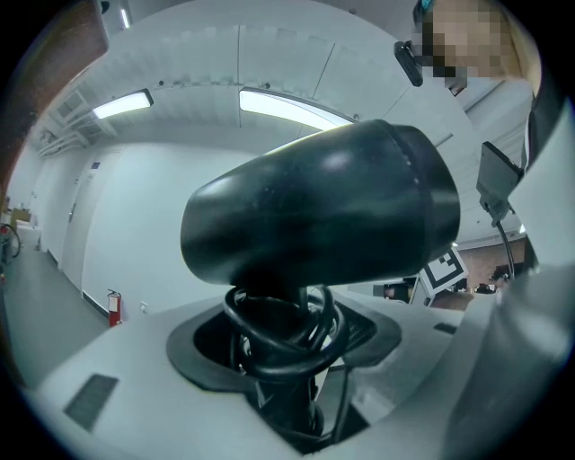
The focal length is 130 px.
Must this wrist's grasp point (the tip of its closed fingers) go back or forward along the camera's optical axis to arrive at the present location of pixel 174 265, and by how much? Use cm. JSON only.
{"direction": "forward", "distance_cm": 83.2}

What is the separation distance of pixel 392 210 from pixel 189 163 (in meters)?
1.67

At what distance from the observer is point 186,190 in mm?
1093

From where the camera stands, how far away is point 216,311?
7.2 cm

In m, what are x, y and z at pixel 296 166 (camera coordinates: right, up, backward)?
(0.004, 0.030, -0.063)

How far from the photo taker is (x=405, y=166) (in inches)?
1.74

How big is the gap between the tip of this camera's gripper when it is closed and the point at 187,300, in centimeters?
128.8

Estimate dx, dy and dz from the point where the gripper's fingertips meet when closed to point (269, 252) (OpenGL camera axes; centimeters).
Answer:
(-1.8, 4.1, 3.8)

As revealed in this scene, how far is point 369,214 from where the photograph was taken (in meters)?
0.05

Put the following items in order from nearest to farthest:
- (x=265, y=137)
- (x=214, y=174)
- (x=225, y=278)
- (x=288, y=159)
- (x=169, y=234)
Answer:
(x=288, y=159), (x=225, y=278), (x=169, y=234), (x=214, y=174), (x=265, y=137)

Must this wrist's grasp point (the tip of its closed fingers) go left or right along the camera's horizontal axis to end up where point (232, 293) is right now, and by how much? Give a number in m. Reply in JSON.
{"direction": "left", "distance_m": 0.050}

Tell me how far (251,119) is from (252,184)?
5.719 feet

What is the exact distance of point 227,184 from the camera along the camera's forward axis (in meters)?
0.08

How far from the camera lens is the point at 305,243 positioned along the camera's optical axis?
6.5 cm

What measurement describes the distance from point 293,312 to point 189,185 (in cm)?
147.4

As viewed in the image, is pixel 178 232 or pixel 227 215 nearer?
pixel 227 215

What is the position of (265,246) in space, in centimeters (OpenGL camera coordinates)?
(-1.2, -1.0, -7.1)

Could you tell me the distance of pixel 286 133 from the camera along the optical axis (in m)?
1.43

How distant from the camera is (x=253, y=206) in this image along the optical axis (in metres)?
0.07

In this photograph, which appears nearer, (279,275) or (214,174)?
(279,275)

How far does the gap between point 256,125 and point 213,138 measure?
52.2cm

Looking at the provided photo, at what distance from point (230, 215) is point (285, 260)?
40 mm

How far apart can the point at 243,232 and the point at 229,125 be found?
6.297 ft

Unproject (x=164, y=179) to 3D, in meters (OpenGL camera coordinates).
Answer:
(-1.249, 0.504, -1.057)

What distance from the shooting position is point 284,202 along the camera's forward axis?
6.4cm

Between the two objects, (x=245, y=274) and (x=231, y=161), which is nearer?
(x=245, y=274)

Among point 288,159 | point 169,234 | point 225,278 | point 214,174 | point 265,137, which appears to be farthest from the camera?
point 265,137
